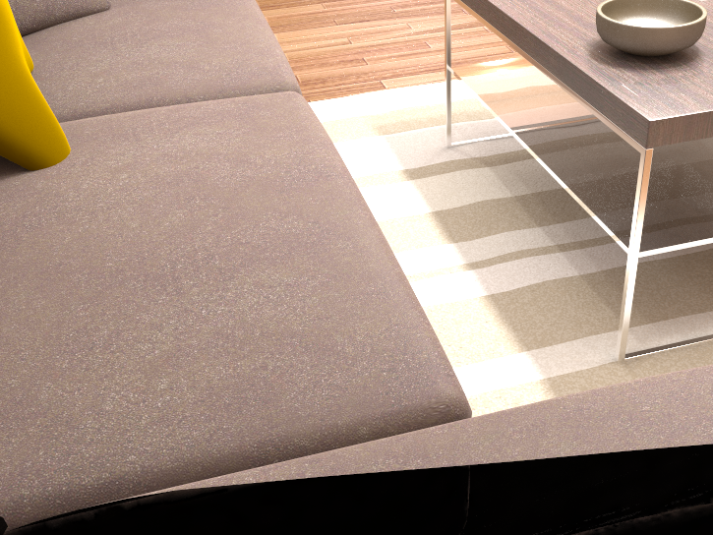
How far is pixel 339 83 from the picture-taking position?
10.6 ft

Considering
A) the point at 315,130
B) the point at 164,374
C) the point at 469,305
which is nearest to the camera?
the point at 164,374

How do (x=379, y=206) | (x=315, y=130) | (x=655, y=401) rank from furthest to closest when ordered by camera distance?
(x=379, y=206), (x=315, y=130), (x=655, y=401)

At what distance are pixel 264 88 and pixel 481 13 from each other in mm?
719

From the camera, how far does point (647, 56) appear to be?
177cm

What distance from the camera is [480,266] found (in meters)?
2.15

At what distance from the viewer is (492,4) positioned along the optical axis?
83.5 inches

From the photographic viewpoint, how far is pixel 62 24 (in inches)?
81.8

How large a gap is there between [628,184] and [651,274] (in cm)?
28

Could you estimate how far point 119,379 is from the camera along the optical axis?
1008mm

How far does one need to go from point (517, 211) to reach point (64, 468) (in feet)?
5.46

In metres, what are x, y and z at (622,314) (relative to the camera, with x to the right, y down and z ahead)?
(0.54, 0.09, 1.75)

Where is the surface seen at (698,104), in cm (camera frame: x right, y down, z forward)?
(62, -29, 155)

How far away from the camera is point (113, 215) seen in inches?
50.6

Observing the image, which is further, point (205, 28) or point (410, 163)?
point (410, 163)

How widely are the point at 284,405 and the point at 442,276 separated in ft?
3.92

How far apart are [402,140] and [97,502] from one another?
2026 mm

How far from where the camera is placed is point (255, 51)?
6.36 feet

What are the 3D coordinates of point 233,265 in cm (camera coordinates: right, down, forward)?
(-16, 0, 117)

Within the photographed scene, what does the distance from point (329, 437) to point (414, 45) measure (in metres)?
2.81

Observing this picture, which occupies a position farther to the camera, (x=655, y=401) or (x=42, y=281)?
(x=42, y=281)

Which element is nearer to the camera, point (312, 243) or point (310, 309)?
point (310, 309)

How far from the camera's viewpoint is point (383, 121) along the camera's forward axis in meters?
2.91
